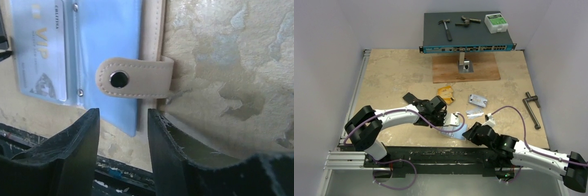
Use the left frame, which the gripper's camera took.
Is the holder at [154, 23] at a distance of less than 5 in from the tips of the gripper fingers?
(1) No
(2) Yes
(2)
